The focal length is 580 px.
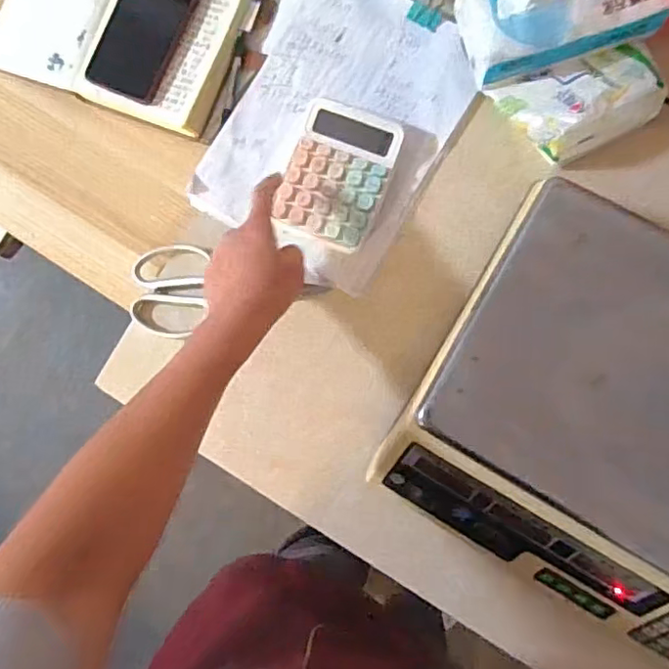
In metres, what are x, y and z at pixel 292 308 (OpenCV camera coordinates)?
(-0.043, -0.027, 0.589)

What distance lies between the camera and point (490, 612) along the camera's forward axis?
574mm

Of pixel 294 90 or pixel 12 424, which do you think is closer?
pixel 294 90

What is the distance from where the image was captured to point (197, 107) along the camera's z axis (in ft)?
1.950

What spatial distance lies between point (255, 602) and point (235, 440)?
16.8 centimetres

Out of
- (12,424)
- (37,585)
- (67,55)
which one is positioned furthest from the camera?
(12,424)

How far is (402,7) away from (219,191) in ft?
0.883

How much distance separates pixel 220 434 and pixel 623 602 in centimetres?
38.1

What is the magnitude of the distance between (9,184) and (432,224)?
0.471 metres

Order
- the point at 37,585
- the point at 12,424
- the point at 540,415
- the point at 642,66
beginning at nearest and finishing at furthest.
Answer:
1. the point at 37,585
2. the point at 540,415
3. the point at 642,66
4. the point at 12,424

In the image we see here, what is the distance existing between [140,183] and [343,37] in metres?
0.266

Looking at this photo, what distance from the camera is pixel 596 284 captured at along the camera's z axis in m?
0.468

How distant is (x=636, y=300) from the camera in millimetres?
467

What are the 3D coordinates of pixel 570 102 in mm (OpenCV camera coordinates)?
(216, -214, 536)

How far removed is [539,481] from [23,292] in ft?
4.230

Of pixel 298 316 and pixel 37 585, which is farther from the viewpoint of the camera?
pixel 298 316

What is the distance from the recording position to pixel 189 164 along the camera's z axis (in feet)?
2.000

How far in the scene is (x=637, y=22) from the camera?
1.719ft

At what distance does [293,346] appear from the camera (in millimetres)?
591

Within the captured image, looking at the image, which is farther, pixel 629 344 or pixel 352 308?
pixel 352 308

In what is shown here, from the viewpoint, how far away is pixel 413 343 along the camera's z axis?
0.590 metres

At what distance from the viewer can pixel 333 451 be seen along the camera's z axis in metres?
0.589

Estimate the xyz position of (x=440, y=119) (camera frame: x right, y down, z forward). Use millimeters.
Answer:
(108, -219, 588)
